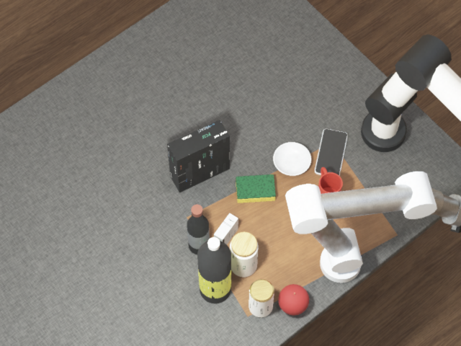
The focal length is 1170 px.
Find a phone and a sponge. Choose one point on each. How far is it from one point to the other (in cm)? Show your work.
Phone: pixel (331, 151), depth ~ 341.6 cm
Sponge: pixel (255, 188), depth ~ 333.5 cm
Offset in the image plane ~ 24.9 cm
Depth offset = 341.6 - 333.5 = 8.1 cm
Straight-line distance = sqrt(offset in the image plane**2 + depth offset**2) = sqrt(24.9**2 + 8.1**2) = 26.2 cm
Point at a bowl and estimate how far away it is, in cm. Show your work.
Position in the image: (292, 158)
Edge pixels: (273, 155), (309, 162)
Size in the image = sqrt((309 - 273)**2 + (162 - 155)**2) = 37 px
Real size ~ 10.7 cm
Depth = focal length * real size / size in the image = 1170 * 10.7 / 37 = 338.4 cm
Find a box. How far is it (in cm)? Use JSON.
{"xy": [227, 229], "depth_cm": 322.8}
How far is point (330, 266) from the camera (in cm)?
315.3
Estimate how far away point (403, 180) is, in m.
3.01
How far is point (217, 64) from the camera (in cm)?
356.6
